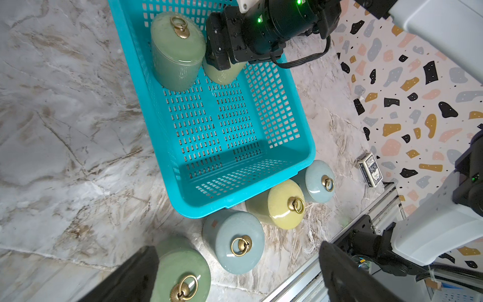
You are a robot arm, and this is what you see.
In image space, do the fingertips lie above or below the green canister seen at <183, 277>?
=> In the shot, the fingertips are above the green canister seen at <183, 277>.
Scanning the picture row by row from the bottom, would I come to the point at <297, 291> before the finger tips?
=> Yes.
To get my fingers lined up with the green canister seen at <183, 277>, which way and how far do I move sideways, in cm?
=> Roughly 6.5 cm left for the green canister seen at <183, 277>.
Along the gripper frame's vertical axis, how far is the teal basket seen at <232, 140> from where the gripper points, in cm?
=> For the arm to point straight at the teal basket seen at <232, 140>, its up/down shift in the gripper frame is 4.5 cm down.
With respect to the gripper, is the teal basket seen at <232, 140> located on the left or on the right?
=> Left, no doubt.
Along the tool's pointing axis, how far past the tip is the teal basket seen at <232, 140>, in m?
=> I'd say 0.271 m.
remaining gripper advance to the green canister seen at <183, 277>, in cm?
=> The green canister seen at <183, 277>: 5.6 cm.
